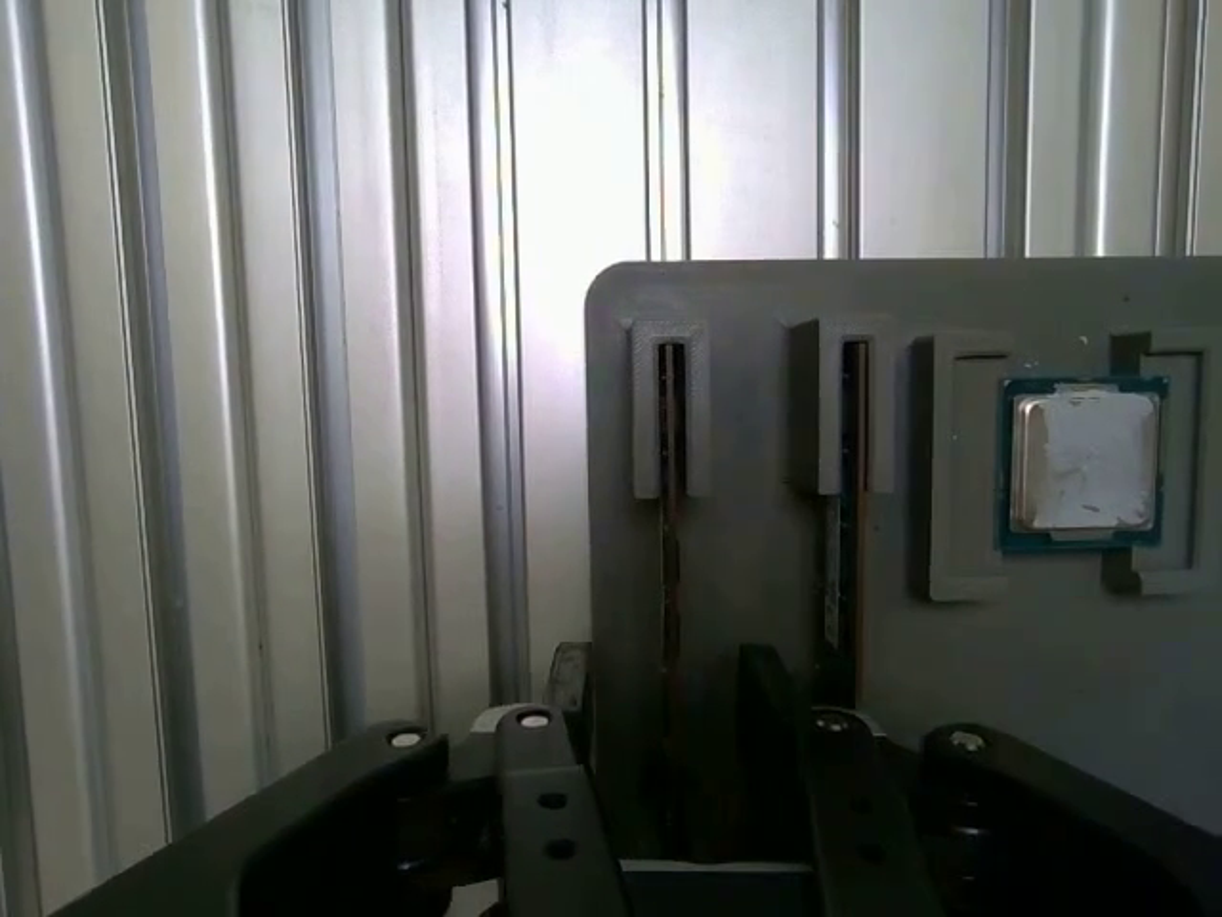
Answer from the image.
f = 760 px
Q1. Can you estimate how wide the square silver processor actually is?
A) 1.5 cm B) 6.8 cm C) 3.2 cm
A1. C

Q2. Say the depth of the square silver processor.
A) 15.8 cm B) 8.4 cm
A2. A

